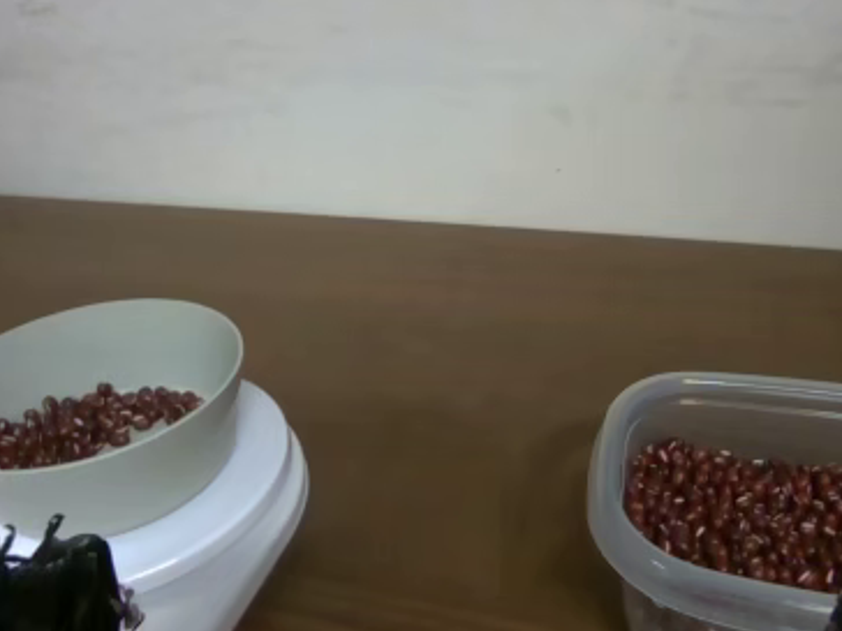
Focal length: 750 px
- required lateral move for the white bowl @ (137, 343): left
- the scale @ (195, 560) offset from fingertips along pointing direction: 14 centimetres
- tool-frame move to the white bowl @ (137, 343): left 17 centimetres, down 9 centimetres, forward 24 centimetres
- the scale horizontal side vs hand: left
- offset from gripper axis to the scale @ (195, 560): left 11 centimetres, down 13 centimetres
